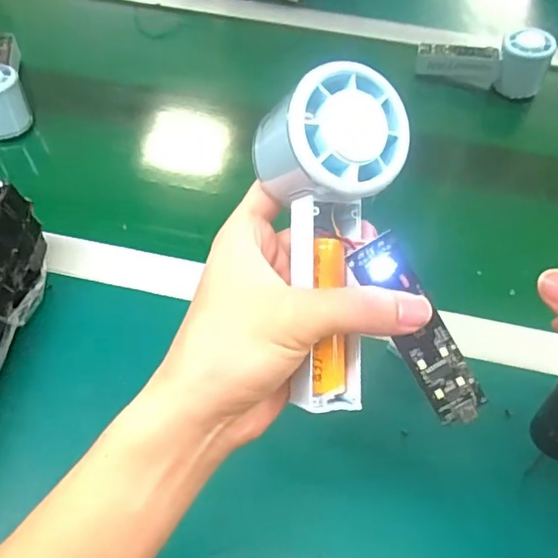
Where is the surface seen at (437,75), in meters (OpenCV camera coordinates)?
(0.195, -0.251, 0.678)

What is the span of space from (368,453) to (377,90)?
280 mm

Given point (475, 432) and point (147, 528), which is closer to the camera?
point (147, 528)

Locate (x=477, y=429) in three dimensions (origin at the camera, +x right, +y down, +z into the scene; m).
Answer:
(0.152, 0.115, 0.422)

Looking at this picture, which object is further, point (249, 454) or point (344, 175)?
point (249, 454)

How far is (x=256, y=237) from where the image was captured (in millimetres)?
262

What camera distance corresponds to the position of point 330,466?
41.7 cm

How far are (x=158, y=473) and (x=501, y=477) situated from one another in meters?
0.282

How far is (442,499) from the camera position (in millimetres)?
401

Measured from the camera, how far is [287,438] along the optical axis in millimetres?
422

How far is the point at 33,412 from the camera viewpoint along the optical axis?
1.396 ft

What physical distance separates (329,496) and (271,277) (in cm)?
23.2

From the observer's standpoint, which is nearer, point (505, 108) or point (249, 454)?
point (249, 454)

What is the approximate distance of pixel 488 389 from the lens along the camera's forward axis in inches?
17.55

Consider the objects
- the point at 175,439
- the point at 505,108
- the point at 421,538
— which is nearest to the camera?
the point at 175,439

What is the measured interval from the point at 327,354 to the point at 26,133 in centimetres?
52.7

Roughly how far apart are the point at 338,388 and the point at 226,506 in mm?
194

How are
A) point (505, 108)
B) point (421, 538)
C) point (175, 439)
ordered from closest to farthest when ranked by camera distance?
point (175, 439)
point (421, 538)
point (505, 108)

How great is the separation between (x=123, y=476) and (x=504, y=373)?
0.324 m

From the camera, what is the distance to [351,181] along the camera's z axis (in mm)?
237

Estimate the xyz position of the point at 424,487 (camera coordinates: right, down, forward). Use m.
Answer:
(0.107, 0.154, 0.405)

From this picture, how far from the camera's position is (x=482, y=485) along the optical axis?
0.406 meters

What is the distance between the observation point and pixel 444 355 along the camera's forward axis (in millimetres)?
245
